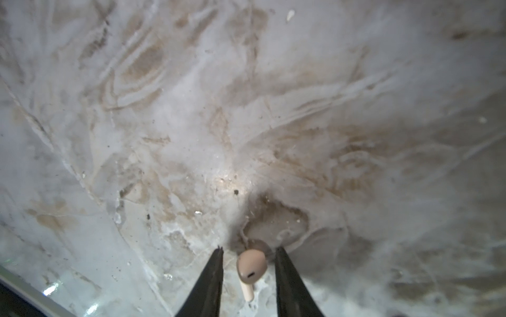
(1) how to center the jaws on the loose earbud @ column 251, row 267? left or right, up or down, how much
Solution: Translate 0.2 centimetres to the right and 0.3 centimetres down.
